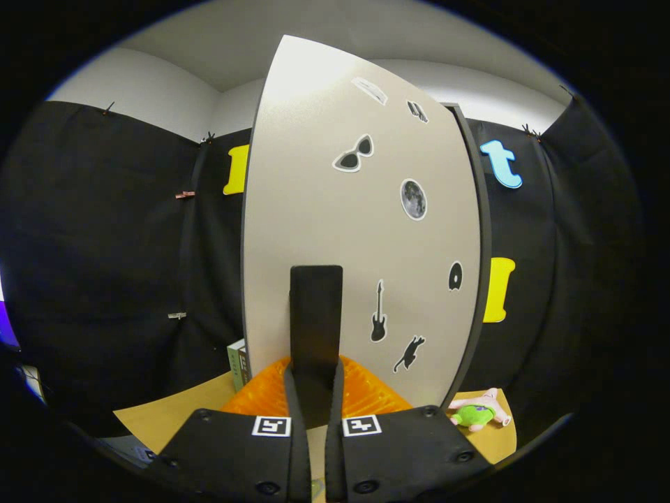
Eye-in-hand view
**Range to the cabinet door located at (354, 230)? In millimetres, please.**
The depth is 167 millimetres.

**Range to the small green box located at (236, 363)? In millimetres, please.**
The depth is 544 millimetres.

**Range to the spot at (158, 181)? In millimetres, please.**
The depth is 761 millimetres.

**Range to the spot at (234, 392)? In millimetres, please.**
The depth is 580 millimetres.

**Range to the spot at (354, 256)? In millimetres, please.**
The depth is 167 millimetres.

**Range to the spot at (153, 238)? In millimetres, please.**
The depth is 745 millimetres.

